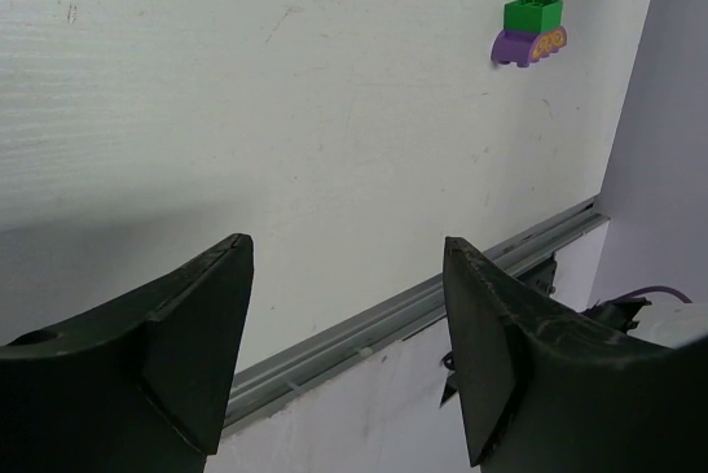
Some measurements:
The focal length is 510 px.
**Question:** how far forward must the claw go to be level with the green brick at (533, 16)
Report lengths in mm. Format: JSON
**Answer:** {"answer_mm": 257}

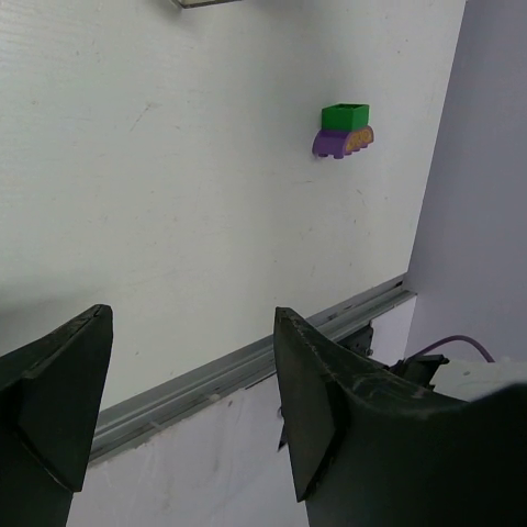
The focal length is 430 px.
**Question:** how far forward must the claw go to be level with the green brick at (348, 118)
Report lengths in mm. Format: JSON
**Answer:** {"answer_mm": 273}

